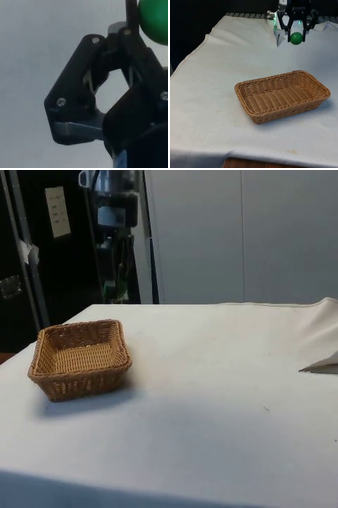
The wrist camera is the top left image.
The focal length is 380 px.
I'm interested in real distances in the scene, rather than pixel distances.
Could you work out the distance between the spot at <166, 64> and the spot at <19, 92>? approximately 20.8 centimeters
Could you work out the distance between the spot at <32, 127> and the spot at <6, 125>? approximately 3.8 centimeters
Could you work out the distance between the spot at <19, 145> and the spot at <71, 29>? approximately 22.3 centimeters
